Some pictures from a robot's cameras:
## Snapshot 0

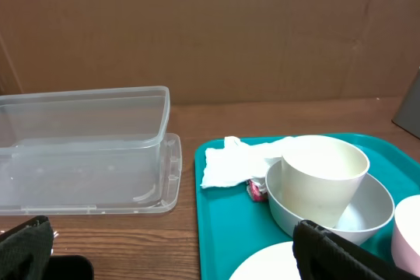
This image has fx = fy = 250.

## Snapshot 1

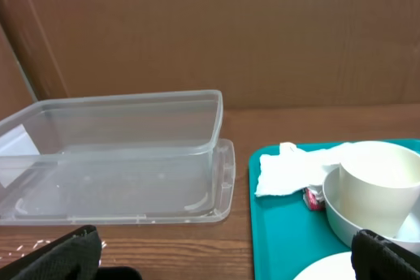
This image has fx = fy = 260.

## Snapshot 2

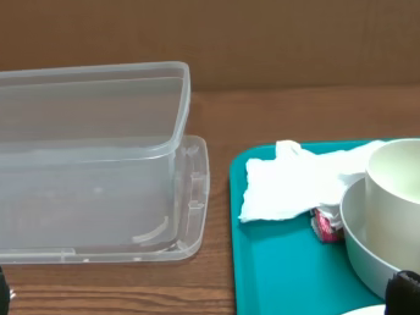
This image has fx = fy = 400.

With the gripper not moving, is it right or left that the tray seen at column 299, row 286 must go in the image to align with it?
Left
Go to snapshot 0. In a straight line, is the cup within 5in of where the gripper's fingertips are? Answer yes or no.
No
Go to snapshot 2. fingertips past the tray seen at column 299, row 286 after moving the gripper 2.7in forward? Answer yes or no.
No
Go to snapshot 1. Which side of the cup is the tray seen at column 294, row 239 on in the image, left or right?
Left
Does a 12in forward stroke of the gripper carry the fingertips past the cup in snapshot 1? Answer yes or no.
Yes
